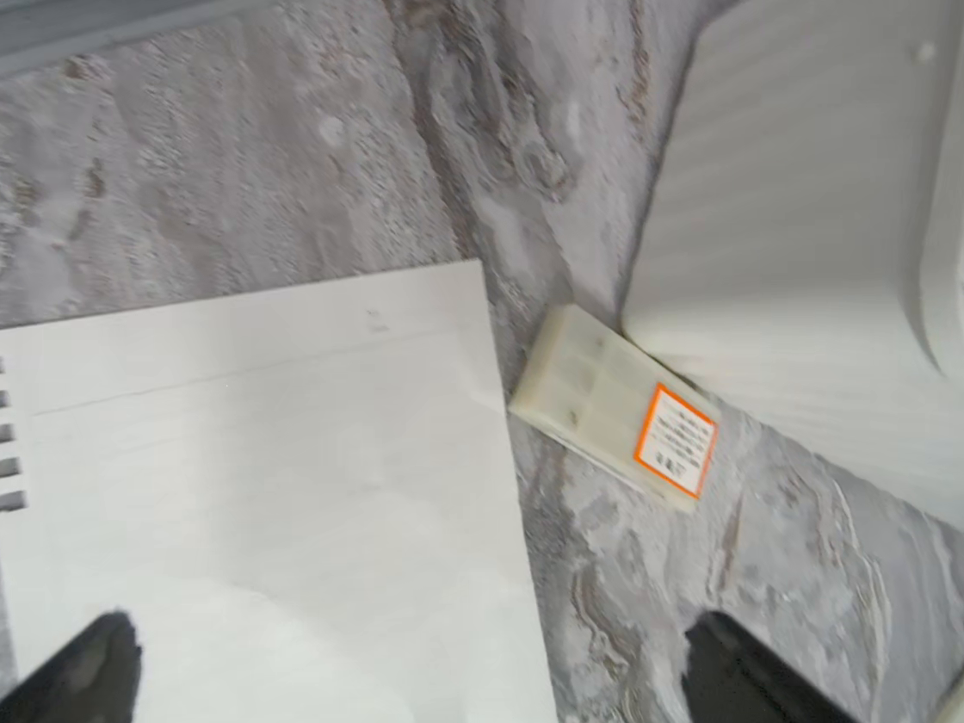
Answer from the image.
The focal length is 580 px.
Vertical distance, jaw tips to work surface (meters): 0.119
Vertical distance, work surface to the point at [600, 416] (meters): 0.018
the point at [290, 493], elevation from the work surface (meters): 0.000
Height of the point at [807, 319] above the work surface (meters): 0.093
